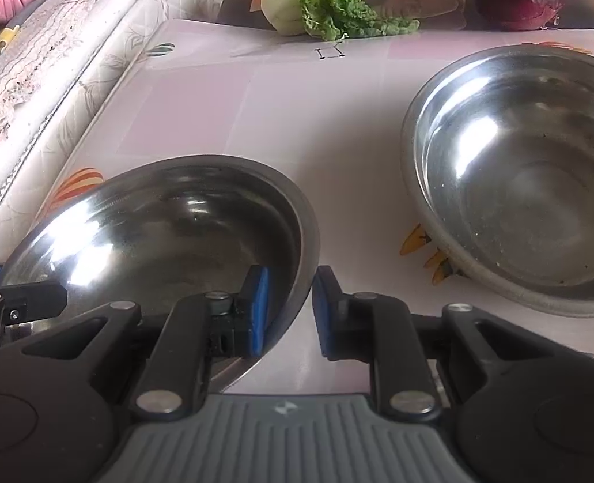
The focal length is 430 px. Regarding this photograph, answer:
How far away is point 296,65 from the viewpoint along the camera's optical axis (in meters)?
0.32

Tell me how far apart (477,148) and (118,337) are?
20.8cm

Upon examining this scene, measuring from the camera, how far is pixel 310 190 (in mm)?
256

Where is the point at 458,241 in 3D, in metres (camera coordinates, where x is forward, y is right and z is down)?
(0.174, 0.069, 0.001)

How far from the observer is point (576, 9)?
1.178 feet

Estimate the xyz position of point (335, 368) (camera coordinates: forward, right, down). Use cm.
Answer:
(19.9, 1.8, 6.1)

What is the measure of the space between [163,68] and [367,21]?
203 mm

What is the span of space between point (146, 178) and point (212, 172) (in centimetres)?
3.5

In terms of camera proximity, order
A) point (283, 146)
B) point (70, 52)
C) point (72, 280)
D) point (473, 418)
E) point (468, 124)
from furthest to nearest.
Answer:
1. point (70, 52)
2. point (283, 146)
3. point (468, 124)
4. point (72, 280)
5. point (473, 418)

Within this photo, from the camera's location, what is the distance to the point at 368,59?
306mm

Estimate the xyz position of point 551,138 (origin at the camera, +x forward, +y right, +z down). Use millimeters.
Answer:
(215, 149, -54)

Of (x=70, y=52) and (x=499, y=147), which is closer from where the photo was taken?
(x=499, y=147)

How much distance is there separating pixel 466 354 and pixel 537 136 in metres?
0.20

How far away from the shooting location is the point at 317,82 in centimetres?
30.6

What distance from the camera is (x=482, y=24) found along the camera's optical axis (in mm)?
370

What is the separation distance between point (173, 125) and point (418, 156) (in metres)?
0.20

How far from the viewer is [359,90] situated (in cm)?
29.0

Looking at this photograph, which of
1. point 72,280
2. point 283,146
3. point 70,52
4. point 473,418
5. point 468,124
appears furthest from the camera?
point 70,52

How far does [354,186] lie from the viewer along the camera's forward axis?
0.819ft

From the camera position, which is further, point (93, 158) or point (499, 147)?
point (93, 158)

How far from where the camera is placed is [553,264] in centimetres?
18.9

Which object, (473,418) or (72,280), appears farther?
(72,280)

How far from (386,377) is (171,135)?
28.8 centimetres
